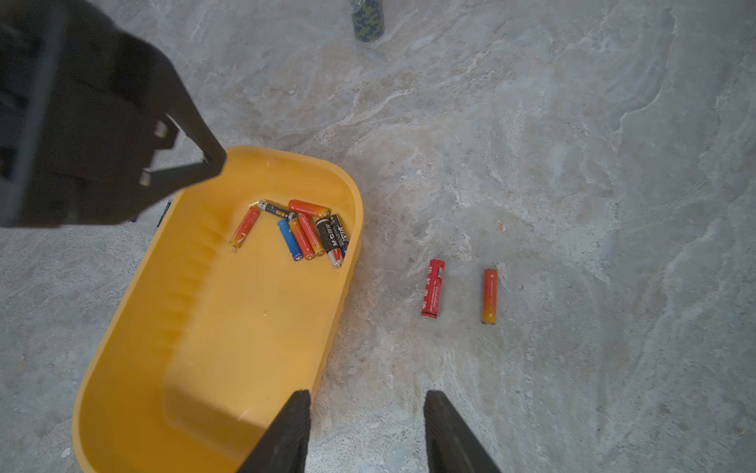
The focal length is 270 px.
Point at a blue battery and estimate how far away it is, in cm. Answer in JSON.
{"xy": [284, 229], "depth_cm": 26.8}
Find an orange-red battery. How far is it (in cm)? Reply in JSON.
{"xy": [242, 230], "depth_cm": 27.8}
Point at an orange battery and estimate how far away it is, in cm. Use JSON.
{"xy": [297, 205], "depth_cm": 27.3}
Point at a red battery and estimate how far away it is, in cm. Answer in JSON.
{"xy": [434, 280], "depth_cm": 23.2}
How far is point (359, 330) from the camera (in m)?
0.242
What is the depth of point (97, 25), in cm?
8.4
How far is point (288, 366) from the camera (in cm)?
23.8
